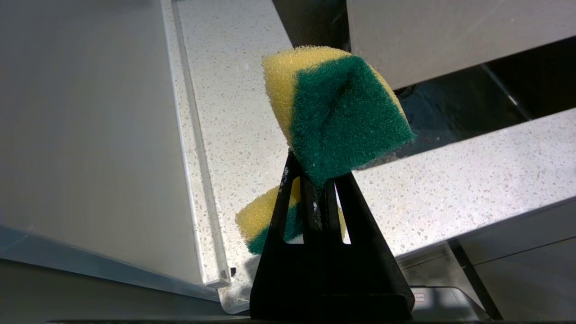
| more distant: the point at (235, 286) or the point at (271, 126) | point at (271, 126) |
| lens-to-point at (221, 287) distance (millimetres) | 273 |
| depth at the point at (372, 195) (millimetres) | 321 |
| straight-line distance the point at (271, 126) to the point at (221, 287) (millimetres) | 192 |
